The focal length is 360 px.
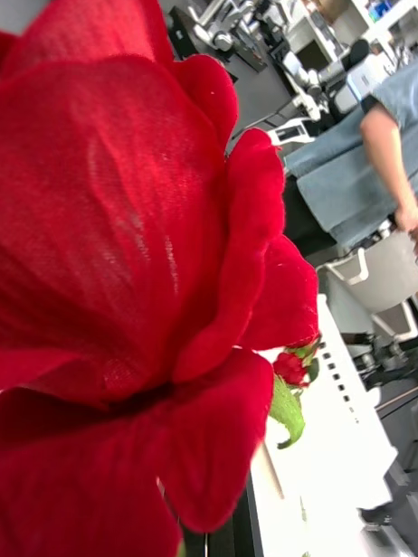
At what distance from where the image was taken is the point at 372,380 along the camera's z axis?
40.38 inches

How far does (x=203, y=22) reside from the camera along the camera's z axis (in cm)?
362.1

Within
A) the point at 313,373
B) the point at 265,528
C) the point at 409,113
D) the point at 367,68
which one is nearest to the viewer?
the point at 265,528

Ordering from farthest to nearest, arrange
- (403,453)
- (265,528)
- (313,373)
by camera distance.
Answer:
(403,453), (313,373), (265,528)

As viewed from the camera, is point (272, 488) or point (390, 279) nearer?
point (272, 488)

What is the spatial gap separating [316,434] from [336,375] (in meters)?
0.136

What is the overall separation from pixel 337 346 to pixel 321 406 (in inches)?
5.61

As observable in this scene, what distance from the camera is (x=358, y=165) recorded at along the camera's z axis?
3.962 ft

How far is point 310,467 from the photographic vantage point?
685mm

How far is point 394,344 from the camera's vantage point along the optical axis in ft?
3.609

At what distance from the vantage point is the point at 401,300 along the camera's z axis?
1924 mm

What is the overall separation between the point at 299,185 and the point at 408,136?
0.372 m

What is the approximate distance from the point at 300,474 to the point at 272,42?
192.3cm

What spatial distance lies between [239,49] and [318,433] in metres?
4.221

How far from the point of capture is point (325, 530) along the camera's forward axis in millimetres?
653

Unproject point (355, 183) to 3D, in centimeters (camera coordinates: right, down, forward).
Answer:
(50.6, -33.2, 122.6)

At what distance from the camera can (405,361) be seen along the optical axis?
104.2cm

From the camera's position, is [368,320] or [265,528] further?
[368,320]

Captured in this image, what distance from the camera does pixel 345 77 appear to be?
71.02 inches

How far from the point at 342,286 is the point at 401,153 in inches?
34.90

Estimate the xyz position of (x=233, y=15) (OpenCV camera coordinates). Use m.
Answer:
(0.235, -2.485, 3.308)

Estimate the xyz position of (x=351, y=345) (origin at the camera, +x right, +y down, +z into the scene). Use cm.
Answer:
(47.7, 22.6, 118.5)

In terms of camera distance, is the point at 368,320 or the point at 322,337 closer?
the point at 322,337
